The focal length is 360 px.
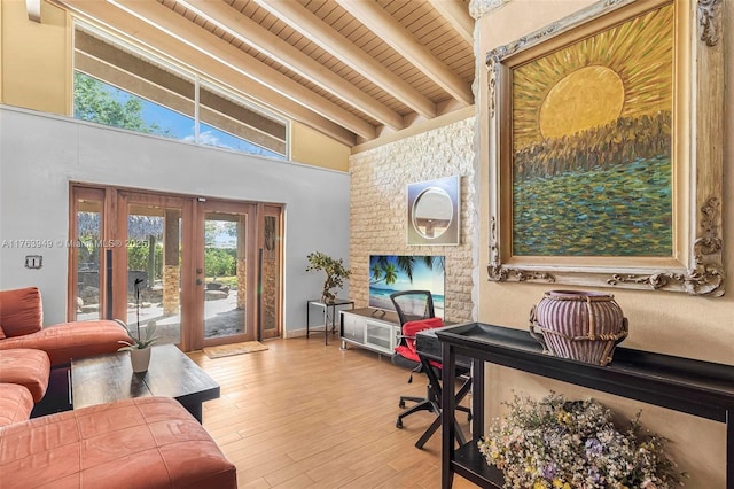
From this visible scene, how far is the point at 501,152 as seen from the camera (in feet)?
5.97

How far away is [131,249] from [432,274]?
357 cm

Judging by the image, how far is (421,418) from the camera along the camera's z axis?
2805 millimetres

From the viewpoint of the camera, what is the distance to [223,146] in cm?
473

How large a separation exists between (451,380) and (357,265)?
4019 millimetres

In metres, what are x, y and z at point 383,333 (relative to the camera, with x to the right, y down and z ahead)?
(0.20, 1.06, 4.24)

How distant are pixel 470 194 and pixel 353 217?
2.23m

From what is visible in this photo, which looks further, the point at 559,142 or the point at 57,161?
the point at 57,161

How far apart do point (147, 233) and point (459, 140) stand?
12.7 feet

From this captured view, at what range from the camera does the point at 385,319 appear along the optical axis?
434cm

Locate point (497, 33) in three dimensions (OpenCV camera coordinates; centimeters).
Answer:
(68, -110, 186)

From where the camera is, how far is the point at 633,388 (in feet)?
3.75

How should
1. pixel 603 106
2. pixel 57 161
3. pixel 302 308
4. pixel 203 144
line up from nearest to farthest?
pixel 603 106 → pixel 57 161 → pixel 203 144 → pixel 302 308

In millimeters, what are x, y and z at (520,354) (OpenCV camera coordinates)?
(595, 426, 1381)

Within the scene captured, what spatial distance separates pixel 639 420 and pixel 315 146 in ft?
16.7

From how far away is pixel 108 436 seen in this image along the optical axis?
144 centimetres

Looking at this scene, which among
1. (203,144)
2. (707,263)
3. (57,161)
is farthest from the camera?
(203,144)

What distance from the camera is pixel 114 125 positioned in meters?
3.99

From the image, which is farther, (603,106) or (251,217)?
(251,217)

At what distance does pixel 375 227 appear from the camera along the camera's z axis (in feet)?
17.5

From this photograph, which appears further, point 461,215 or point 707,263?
point 461,215

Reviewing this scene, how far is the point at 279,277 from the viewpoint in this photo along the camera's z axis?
209 inches

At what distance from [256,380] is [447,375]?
2503 millimetres
